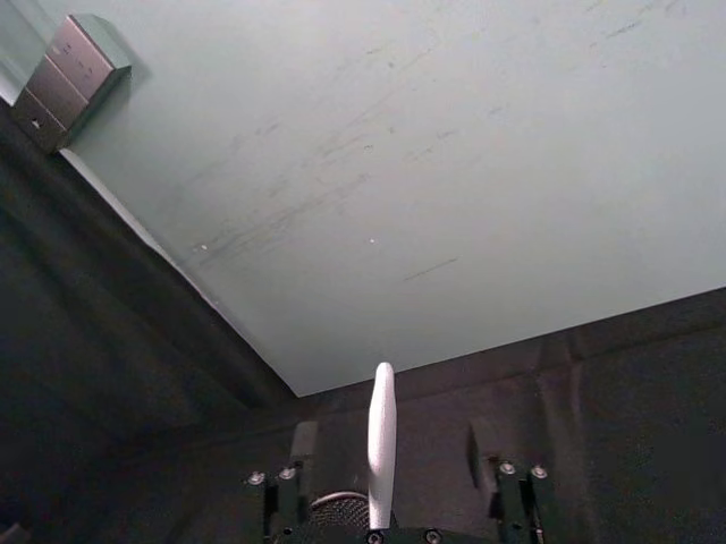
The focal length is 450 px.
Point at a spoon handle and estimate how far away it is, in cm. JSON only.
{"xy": [382, 435], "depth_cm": 16.1}
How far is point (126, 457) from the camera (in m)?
0.76
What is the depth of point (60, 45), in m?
0.67
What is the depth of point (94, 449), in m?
0.85
